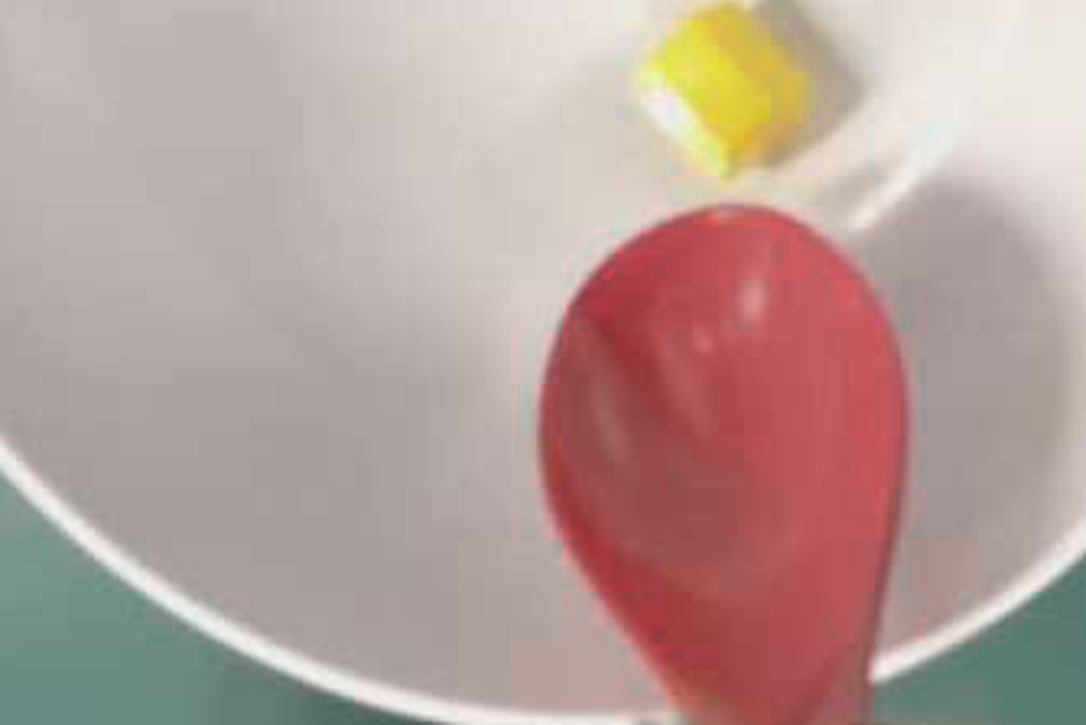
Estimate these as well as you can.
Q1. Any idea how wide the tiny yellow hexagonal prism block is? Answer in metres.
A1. 0.016 metres

